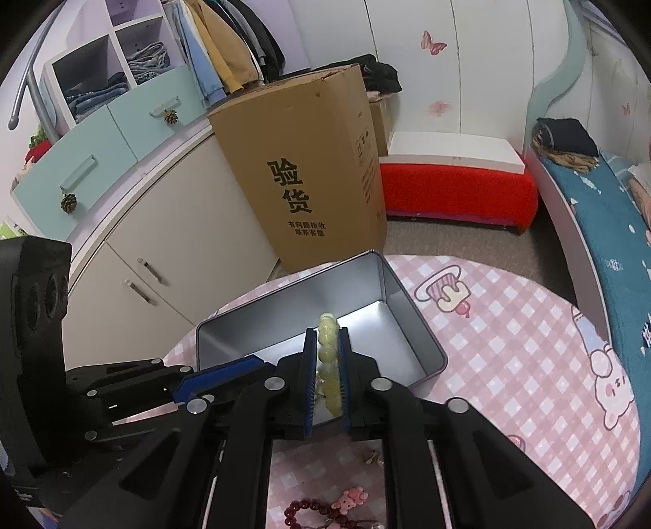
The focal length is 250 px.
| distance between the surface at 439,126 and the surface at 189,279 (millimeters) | 1347 |
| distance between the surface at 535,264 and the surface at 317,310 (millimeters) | 1207 |
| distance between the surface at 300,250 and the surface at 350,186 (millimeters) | 421 |
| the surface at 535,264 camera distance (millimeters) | 886 |
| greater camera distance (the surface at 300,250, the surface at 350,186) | surface at 300,250 |
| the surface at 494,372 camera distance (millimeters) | 153 |
